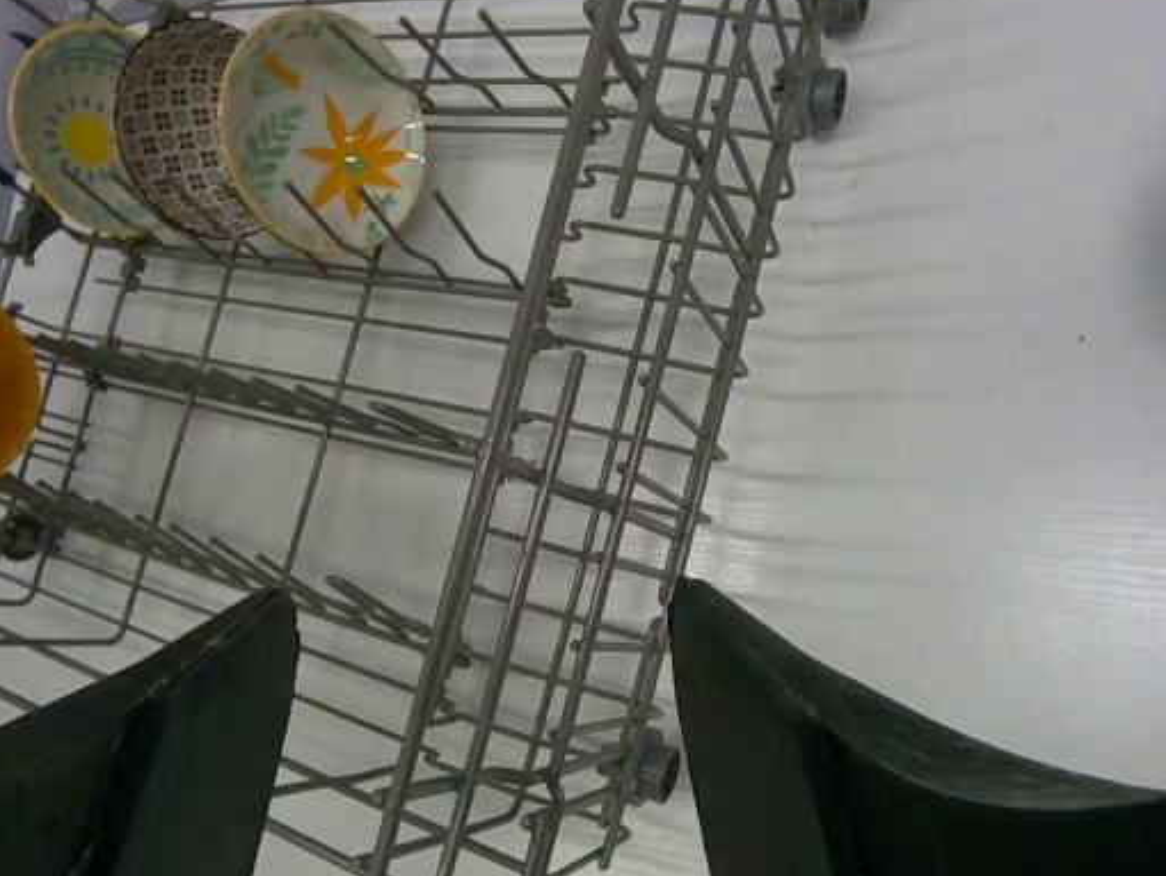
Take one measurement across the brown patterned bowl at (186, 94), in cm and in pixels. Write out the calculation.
Physical size ≈ 10.8 cm
Edge pixels: (173, 19), (191, 231)
Apparent size = √((191 - 173)² + (231 - 19)²) = 213 px
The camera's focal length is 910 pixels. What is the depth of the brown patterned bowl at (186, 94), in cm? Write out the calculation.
Depth = focal length · physical size / apparent size = 910 · 10.8 / 213 = 46.1 cm
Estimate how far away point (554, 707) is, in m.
0.437
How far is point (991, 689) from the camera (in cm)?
37.7
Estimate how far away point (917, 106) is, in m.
0.427
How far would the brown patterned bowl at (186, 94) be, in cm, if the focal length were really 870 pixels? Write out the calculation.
Depth = focal length · physical size / apparent size = 870 · 10.8 / 213 = 44.1 cm
